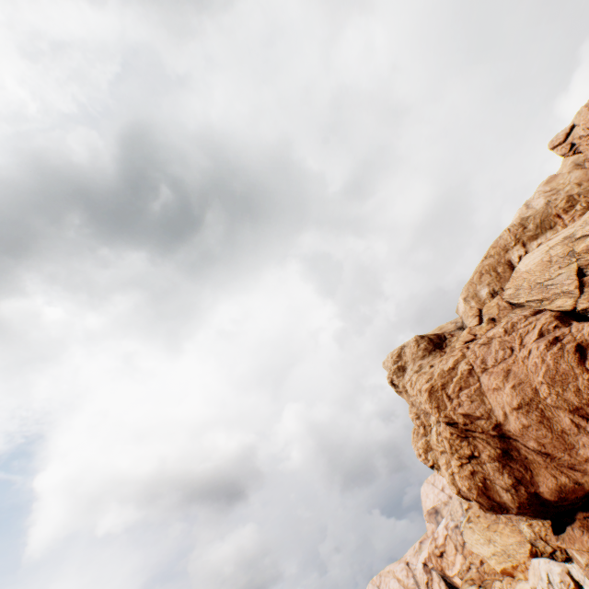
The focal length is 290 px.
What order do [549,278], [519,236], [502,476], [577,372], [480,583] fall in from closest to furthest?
[577,372] < [502,476] < [549,278] < [519,236] < [480,583]

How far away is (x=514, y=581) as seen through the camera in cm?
5922

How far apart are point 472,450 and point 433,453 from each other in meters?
6.06

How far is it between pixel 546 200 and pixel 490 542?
2807 inches

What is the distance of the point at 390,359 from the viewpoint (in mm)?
41938

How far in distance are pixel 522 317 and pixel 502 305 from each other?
8897 millimetres

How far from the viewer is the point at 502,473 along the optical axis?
74.3 ft

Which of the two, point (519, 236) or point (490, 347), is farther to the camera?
point (519, 236)

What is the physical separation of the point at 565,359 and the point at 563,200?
20561 millimetres

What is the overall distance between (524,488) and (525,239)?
2402cm

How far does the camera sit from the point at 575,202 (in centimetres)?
2962

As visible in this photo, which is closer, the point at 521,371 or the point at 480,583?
the point at 521,371

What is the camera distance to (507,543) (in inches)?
2324

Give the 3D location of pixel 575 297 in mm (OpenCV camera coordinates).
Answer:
(21033, 241, 22031)

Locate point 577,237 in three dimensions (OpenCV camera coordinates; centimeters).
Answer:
(2438, -488, 2538)

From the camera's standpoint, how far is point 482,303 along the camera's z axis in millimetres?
34312

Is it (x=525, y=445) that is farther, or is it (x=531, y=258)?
(x=531, y=258)

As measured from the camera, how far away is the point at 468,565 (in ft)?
232

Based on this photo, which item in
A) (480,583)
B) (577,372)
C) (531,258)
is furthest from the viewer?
(480,583)

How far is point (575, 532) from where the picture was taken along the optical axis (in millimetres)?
20953

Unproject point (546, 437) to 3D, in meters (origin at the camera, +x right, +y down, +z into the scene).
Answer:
(17.16, 9.76, 20.08)

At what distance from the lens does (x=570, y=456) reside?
63.5 ft

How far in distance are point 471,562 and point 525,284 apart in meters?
80.6
